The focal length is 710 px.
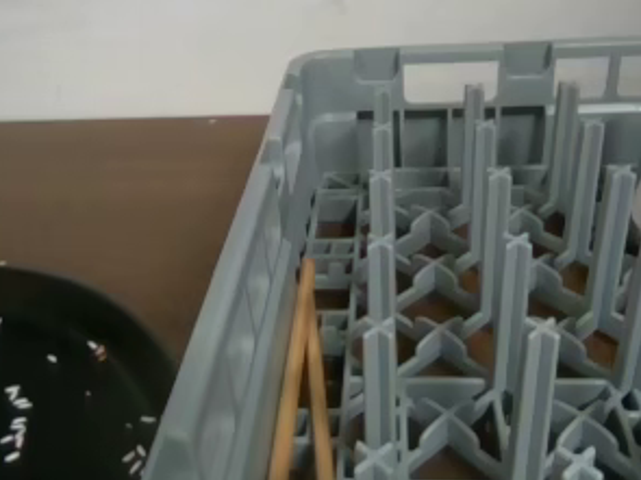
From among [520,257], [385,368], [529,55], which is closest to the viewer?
[385,368]

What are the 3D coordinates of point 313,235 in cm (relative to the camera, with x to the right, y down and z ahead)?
(-0.4, -0.3, 43.3)

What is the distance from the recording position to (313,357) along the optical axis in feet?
1.102

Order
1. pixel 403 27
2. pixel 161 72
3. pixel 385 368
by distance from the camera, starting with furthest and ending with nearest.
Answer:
pixel 161 72
pixel 403 27
pixel 385 368

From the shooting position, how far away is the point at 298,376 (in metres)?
0.324

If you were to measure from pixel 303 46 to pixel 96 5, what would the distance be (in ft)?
0.604

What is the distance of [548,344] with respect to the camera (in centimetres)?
23.2

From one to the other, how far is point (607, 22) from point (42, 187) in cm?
47.1

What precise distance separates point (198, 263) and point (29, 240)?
132 mm

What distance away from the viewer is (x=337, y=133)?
480mm

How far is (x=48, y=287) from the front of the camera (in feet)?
1.342

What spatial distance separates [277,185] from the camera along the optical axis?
0.339m

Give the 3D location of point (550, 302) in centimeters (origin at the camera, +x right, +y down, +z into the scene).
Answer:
(12.0, 3.2, 37.3)

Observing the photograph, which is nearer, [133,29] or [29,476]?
[29,476]

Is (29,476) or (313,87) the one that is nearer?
(29,476)

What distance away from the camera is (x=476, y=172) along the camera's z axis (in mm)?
441

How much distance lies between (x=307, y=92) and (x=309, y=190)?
6.4cm

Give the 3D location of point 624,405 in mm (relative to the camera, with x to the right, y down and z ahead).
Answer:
(130, 70, 306)

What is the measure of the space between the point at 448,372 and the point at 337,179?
19.2 centimetres

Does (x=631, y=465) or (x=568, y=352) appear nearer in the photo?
(x=631, y=465)

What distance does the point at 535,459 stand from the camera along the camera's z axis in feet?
0.858

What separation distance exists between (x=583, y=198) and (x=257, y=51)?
1.070 feet

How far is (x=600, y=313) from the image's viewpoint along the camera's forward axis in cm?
35.3
